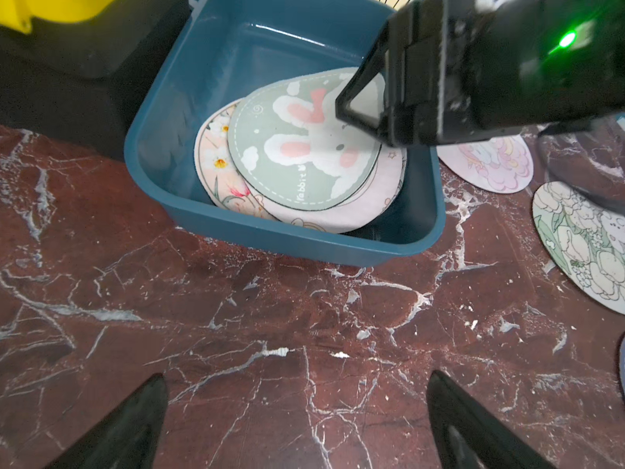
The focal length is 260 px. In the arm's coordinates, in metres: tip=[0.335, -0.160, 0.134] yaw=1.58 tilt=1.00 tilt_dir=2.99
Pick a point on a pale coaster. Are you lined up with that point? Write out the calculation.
Pale coaster: pixel (490, 162)
Going straight down, the gripper lands at: (258, 386)
Error right in the image: about 0.307 m
Error up in the image: about 0.258 m
Image right, in the arm's axes = (cos(yaw), sin(yaw)) = (cos(1.58), sin(1.58)) = (-0.009, 1.000)
Image up, in the arm's axes = (-sin(yaw), cos(yaw)) = (-1.000, -0.009)
Move = error right * image right + error up * image up = 0.307 * (-0.009, 1.000) + 0.258 * (-1.000, -0.009) = (-0.261, 0.305) m
New position = tip + move = (0.335, -0.160) + (-0.261, 0.305) = (0.074, 0.145) m
Distance to move = sqrt((-0.261)^2 + 0.305^2) = 0.401 m
Lined up (within 0.02 m)? 0.401 >= 0.02, so no
